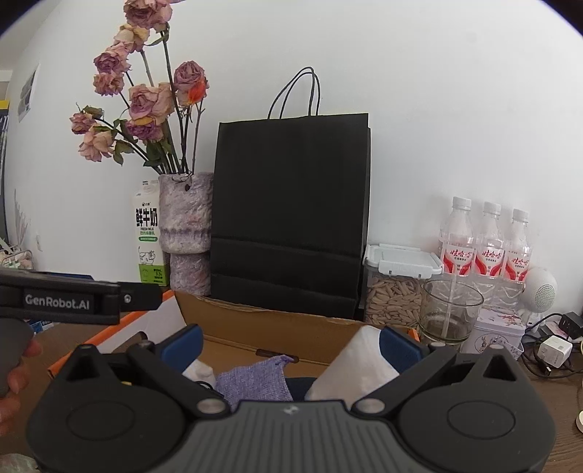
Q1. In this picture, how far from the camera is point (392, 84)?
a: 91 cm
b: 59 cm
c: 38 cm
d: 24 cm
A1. c

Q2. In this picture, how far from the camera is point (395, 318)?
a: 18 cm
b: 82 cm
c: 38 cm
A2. c

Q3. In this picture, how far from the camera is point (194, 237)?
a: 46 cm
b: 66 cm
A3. a

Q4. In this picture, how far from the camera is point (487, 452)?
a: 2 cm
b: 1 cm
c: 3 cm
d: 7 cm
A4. c

